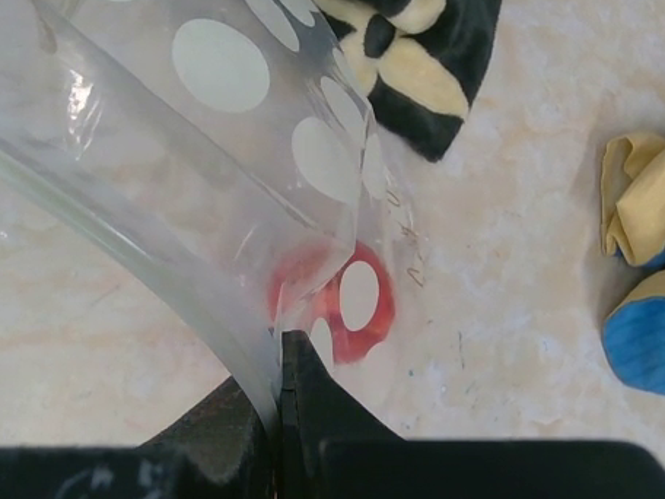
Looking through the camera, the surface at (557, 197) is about 0.412 m away.
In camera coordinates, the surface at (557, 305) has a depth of 0.408 m.
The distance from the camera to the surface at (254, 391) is 0.097 m.
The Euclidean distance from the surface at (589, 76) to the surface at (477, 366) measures 0.227 m.
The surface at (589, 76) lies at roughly 0.427 m from the camera.
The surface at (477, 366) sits 0.385 m from the camera.
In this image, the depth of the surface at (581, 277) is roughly 0.415 m.
